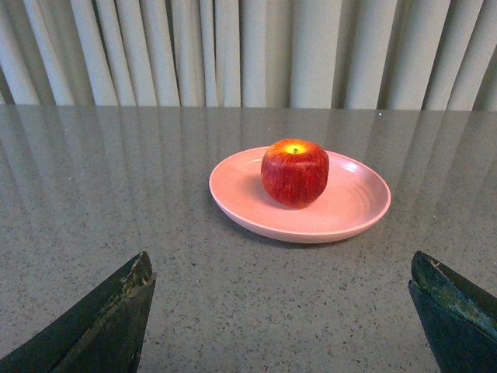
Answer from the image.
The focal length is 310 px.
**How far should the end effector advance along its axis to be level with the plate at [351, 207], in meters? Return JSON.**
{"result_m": 0.208}

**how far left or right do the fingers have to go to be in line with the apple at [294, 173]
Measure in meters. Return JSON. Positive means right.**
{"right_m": 0.036}

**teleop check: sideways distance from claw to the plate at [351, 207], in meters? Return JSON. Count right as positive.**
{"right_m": 0.105}

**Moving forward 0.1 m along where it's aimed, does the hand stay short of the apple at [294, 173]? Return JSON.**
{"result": true}

